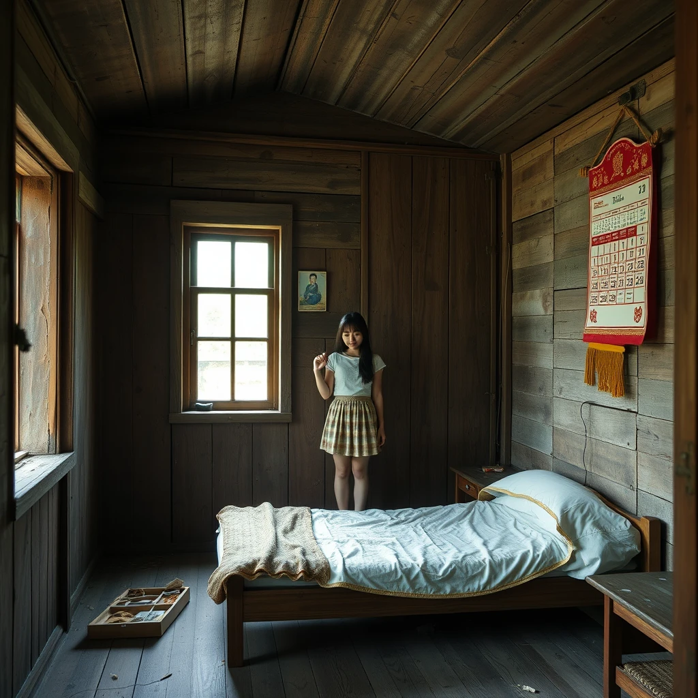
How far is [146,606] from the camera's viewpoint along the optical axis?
10.2 feet

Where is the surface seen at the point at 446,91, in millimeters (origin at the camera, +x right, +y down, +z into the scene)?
(571, -1513, 3713)

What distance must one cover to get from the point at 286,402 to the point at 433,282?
1314 mm

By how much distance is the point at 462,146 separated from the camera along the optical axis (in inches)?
175

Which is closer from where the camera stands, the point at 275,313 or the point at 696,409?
the point at 696,409

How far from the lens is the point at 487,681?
257 cm

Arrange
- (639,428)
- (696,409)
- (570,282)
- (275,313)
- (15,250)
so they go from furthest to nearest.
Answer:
1. (275,313)
2. (570,282)
3. (639,428)
4. (15,250)
5. (696,409)

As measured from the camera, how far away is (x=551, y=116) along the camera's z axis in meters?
3.69

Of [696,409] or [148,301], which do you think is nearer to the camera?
[696,409]

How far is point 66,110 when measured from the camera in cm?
300

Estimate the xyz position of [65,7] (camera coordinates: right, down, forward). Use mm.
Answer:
(-1111, -1341, 2477)

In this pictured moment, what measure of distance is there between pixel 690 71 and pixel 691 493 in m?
0.81

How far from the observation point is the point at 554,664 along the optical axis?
2709mm

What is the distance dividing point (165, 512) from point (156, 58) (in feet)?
8.83

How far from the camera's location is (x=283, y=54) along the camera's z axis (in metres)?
3.70

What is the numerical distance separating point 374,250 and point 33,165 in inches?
88.2

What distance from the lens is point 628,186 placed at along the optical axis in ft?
9.98

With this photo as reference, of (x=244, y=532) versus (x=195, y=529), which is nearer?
(x=244, y=532)

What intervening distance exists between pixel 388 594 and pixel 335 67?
2929 mm

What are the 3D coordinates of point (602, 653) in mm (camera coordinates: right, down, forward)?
(1128, 1352, 2805)

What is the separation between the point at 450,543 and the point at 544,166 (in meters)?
2.36

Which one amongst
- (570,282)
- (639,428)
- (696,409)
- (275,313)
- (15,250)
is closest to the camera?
(696,409)

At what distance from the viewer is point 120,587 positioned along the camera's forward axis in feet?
11.5
